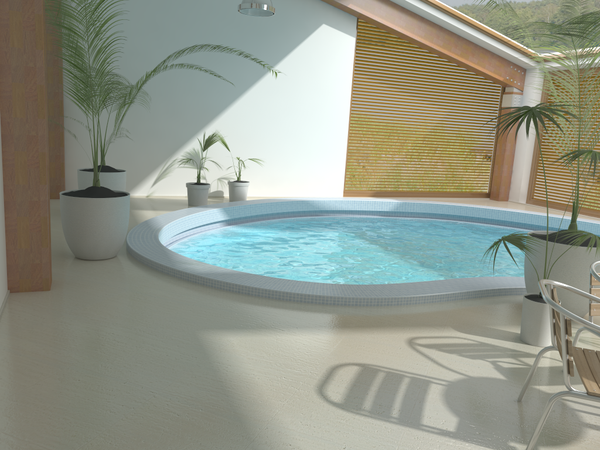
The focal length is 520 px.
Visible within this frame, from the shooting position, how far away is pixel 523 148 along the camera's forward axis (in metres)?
12.0

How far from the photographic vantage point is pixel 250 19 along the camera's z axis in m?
9.62

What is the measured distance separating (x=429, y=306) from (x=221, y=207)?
474cm

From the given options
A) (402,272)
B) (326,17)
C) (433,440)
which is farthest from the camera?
(326,17)

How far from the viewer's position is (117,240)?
17.0 feet

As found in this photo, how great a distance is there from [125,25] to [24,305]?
645 centimetres

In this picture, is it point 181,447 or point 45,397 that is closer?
point 181,447

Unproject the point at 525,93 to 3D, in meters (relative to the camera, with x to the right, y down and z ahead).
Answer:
(5.19, -3.02, 11.93)

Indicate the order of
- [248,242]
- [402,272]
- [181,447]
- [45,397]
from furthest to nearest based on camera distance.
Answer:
1. [248,242]
2. [402,272]
3. [45,397]
4. [181,447]

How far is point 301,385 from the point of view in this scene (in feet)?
9.59

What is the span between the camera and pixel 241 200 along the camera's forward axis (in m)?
9.60

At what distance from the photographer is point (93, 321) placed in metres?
3.64

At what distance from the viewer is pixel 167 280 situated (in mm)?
4654

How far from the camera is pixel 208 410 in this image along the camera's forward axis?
2608 millimetres

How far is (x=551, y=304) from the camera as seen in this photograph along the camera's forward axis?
91.4 inches

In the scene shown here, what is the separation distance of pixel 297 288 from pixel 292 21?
7.08 meters

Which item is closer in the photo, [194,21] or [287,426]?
[287,426]

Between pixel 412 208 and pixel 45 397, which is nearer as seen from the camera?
pixel 45 397

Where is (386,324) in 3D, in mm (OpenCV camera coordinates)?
(653, 755, 3926)

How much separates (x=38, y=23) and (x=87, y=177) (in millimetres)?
3587

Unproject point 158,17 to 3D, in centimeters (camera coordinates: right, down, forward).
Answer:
(-245, -360, 901)

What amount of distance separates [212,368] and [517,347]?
2129mm

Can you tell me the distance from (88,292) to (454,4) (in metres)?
16.2
